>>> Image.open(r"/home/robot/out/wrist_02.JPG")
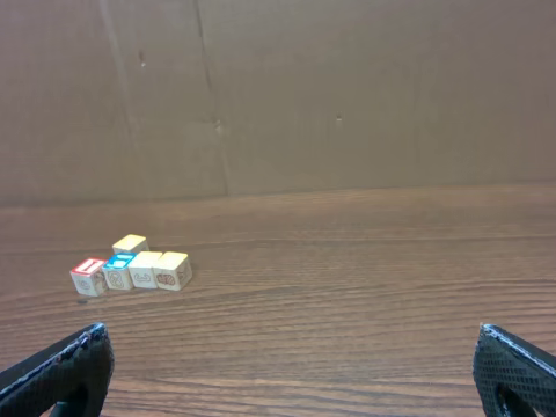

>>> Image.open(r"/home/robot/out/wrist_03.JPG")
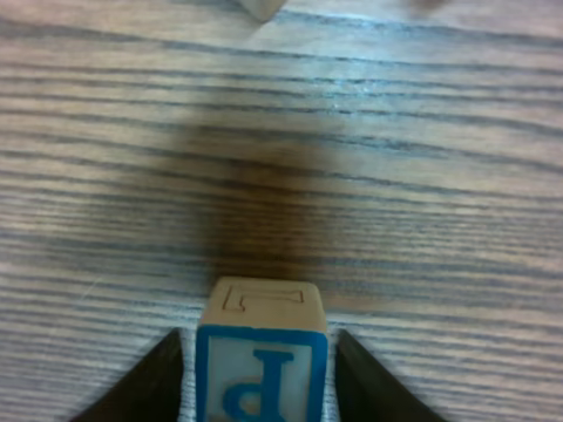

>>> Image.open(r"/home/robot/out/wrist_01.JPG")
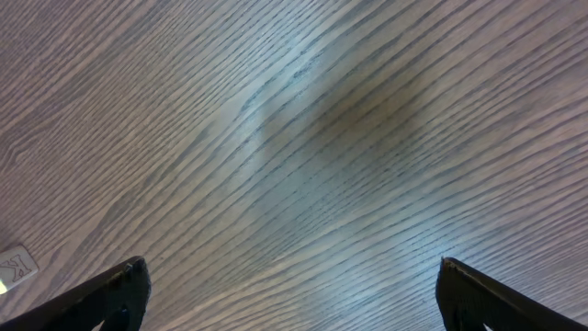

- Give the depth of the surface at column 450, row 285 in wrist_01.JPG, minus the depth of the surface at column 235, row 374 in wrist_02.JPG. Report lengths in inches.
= -8.9
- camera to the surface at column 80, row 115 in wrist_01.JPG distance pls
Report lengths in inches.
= 9.3
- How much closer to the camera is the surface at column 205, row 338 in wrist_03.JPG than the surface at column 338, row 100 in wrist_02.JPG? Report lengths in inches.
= 18.8
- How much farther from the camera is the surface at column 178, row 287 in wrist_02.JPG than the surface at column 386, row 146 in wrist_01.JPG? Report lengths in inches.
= 8.2
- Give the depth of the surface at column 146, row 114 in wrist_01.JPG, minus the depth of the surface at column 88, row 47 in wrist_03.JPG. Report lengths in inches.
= 5.0
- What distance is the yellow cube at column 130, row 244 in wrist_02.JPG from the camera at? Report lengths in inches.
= 18.5
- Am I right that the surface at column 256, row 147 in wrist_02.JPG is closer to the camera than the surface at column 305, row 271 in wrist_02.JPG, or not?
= No
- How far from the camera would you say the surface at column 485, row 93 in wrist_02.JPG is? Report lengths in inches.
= 20.9
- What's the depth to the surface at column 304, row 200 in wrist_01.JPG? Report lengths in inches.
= 9.2
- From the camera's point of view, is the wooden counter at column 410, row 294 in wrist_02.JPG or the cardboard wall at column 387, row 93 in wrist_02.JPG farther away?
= cardboard wall
